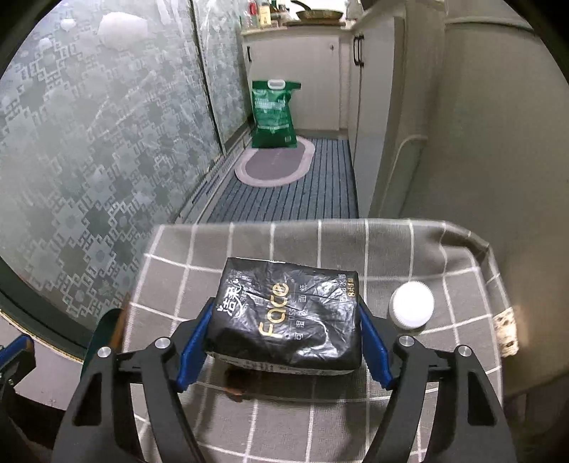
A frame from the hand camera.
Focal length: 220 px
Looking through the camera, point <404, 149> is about 362 millimetres away.
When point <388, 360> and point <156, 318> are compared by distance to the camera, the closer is point <388, 360>.
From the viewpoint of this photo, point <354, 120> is 865 millimetres away.
